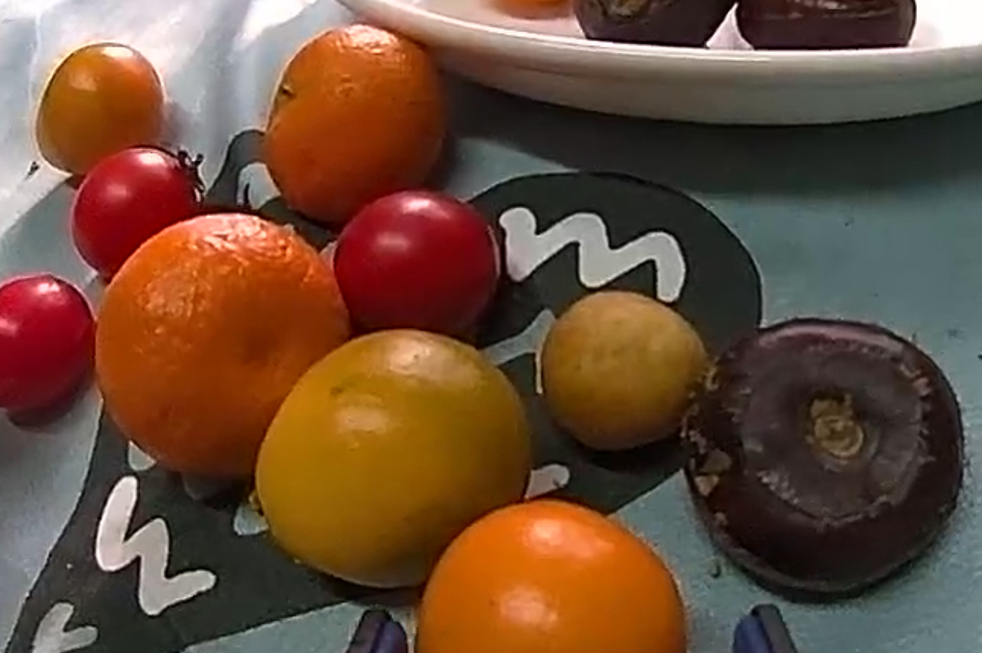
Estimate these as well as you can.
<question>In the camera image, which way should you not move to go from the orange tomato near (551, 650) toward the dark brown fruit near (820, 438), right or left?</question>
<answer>Left.</answer>
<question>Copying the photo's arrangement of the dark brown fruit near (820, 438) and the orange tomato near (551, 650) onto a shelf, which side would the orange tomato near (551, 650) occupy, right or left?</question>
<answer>Left.</answer>
